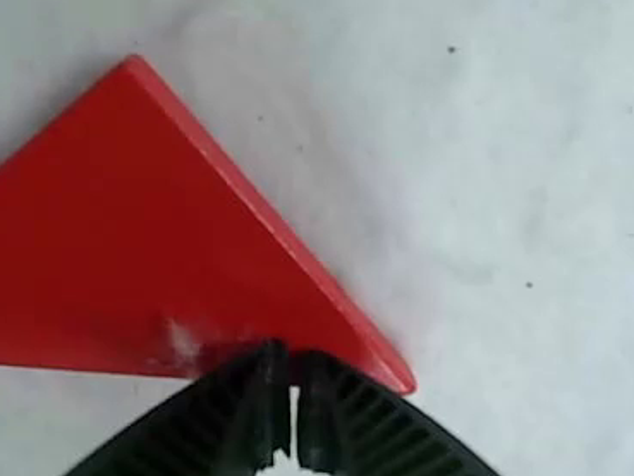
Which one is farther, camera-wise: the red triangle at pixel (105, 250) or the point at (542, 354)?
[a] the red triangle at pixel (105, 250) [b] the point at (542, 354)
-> b
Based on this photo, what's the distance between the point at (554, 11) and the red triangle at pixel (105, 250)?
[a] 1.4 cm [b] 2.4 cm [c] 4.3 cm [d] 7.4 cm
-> d
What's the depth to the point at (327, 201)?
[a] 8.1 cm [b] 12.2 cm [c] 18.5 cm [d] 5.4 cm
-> b
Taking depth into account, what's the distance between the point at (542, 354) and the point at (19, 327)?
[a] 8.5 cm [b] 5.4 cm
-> a
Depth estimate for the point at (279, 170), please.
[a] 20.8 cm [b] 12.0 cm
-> b
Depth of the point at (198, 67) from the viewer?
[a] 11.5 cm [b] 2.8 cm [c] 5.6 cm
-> a
